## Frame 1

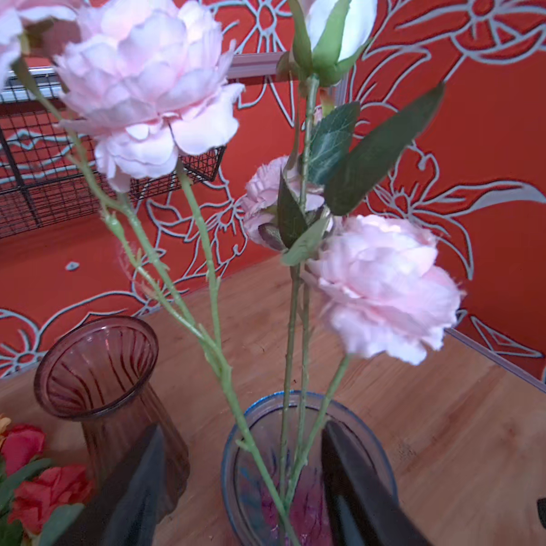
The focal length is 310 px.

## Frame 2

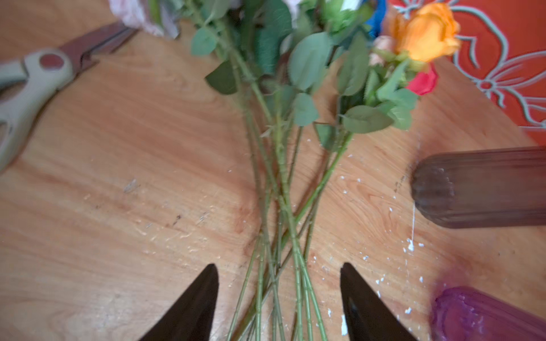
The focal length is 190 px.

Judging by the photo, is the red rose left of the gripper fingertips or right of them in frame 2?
right

